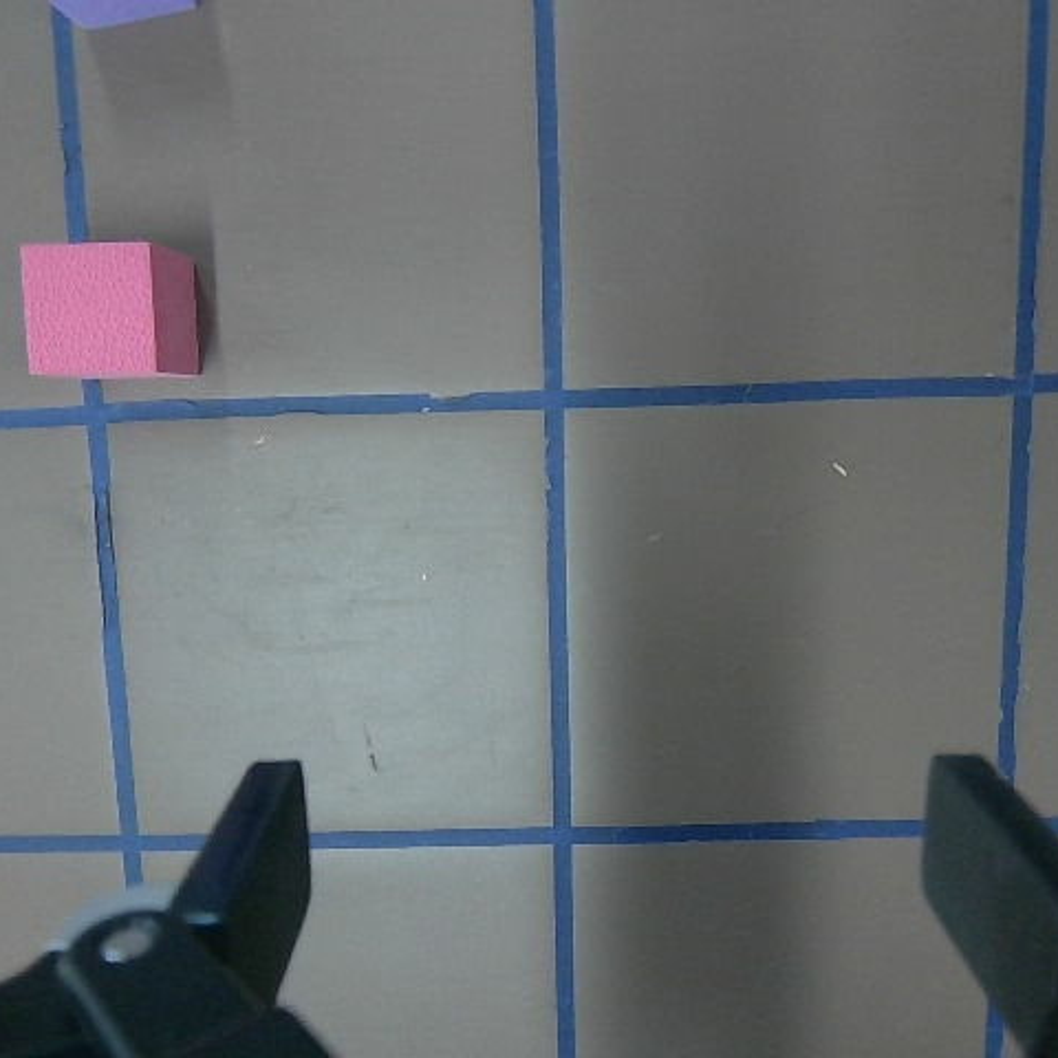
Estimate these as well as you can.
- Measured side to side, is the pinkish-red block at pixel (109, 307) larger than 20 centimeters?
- no
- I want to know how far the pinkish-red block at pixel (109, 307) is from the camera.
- 46.8 centimeters or so.
